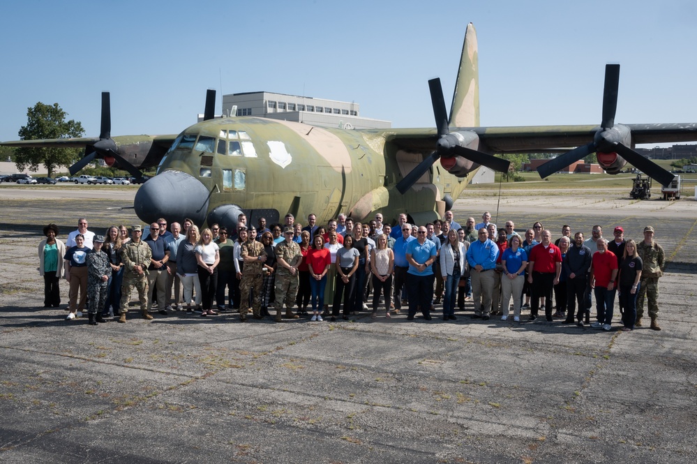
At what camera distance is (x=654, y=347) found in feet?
31.6

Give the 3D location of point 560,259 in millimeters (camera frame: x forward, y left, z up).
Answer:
(11273, -3681, -484)

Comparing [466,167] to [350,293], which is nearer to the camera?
[350,293]

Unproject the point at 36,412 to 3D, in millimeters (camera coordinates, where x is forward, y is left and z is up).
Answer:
(6688, 3211, -1853)

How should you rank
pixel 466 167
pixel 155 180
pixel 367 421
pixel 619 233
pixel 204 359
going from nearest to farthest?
pixel 367 421, pixel 204 359, pixel 619 233, pixel 155 180, pixel 466 167

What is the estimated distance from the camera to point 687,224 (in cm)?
3453

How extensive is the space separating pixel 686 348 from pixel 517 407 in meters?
4.04

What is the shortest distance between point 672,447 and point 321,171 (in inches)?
477

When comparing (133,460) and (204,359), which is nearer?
(133,460)

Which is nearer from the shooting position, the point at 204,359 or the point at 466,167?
the point at 204,359

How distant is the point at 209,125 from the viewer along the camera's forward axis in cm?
1539

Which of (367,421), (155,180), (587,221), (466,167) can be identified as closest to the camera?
(367,421)

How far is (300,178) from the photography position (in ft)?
53.1

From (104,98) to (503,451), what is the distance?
2098cm

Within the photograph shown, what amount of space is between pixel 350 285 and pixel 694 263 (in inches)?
516

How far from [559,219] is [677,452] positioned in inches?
1282

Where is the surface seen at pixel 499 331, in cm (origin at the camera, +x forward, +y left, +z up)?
(1062, -247, -163)

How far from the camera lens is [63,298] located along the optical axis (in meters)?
12.9

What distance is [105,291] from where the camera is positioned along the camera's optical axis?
1071cm

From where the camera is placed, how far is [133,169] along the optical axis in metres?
22.5

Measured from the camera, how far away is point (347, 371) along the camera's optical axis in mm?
8352

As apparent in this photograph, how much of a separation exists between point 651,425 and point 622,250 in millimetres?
5154

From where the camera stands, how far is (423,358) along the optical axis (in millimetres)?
9000
